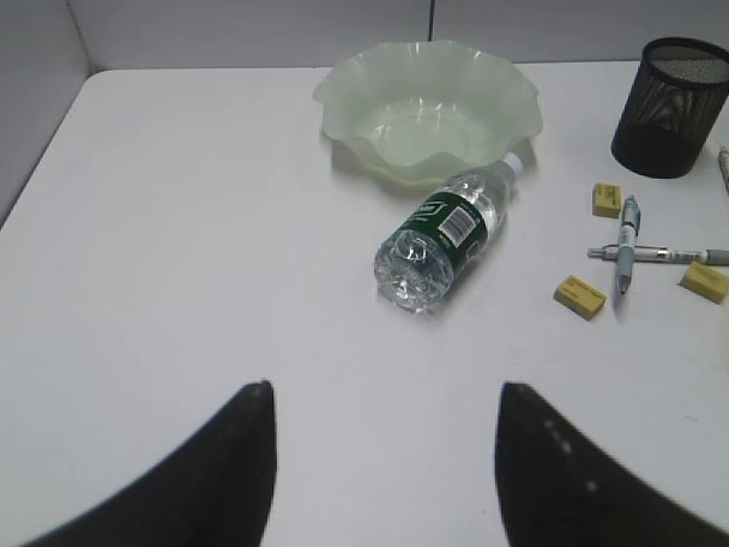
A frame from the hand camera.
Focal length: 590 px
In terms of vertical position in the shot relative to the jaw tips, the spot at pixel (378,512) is further down.
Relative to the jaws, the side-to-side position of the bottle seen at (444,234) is 1.9 inches to the right.
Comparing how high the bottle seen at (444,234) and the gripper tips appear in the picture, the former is higher.
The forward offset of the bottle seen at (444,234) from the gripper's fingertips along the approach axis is 11.9 inches.
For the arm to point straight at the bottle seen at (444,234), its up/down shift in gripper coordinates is 2.1 inches down.
